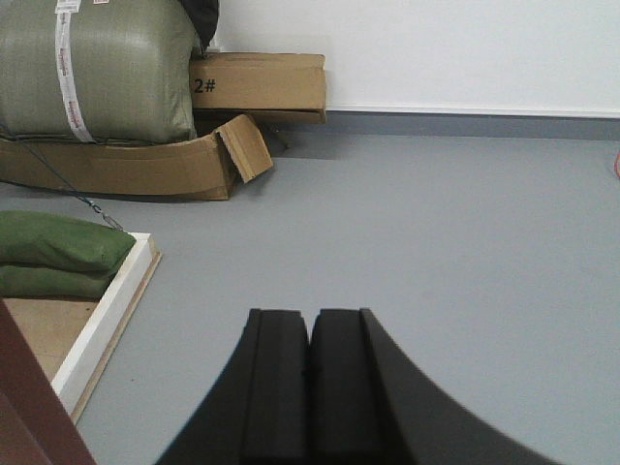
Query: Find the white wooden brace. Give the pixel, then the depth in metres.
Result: (106, 321), 1.22 meters
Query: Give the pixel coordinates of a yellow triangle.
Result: I don't see a yellow triangle.
